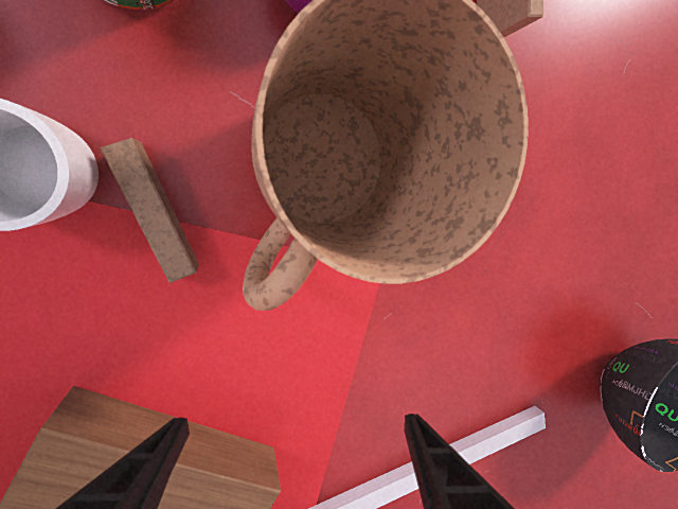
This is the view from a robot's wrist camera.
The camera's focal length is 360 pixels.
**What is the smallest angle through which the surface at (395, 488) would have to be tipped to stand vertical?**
89°

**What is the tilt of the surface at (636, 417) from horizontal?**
88°

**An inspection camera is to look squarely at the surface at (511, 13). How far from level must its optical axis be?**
0°

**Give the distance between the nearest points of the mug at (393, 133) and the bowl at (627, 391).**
21.3 centimetres

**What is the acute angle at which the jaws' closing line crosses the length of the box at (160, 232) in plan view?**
70°

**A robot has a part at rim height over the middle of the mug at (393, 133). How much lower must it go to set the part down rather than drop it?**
9.5 centimetres

